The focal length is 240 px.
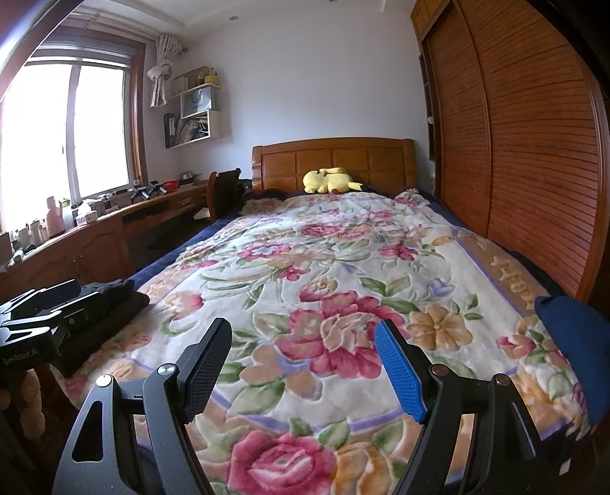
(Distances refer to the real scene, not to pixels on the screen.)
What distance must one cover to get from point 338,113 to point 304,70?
55.6 cm

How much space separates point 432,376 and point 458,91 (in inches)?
45.58

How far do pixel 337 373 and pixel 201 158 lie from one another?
2.486 meters

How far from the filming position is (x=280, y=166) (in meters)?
2.018

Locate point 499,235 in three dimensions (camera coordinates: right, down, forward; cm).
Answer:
(64.9, -5.1, 59.9)

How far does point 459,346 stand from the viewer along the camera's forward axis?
0.141m

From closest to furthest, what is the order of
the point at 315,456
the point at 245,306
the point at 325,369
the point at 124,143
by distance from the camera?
the point at 315,456 < the point at 325,369 < the point at 245,306 < the point at 124,143

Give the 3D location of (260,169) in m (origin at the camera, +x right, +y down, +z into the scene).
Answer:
(-0.398, -0.707, 2.036)

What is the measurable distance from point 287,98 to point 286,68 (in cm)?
34.8

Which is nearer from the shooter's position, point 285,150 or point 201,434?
point 201,434

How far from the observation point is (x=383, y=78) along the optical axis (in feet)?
5.625

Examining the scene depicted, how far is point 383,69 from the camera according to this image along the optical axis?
168.2cm

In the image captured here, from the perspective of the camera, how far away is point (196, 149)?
6.955 feet

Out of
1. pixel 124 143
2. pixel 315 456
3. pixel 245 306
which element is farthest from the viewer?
pixel 124 143

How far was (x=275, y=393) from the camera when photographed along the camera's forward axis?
121 mm

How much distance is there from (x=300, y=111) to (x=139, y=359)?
222.9cm

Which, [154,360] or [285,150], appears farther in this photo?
[285,150]

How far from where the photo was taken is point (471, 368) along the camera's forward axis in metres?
0.117

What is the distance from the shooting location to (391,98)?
1772 millimetres

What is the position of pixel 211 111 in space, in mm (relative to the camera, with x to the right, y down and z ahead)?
(-893, -1333, 1900)

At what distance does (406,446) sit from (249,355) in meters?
0.119

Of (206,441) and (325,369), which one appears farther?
(325,369)

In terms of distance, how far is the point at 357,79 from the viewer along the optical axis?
1.759 meters
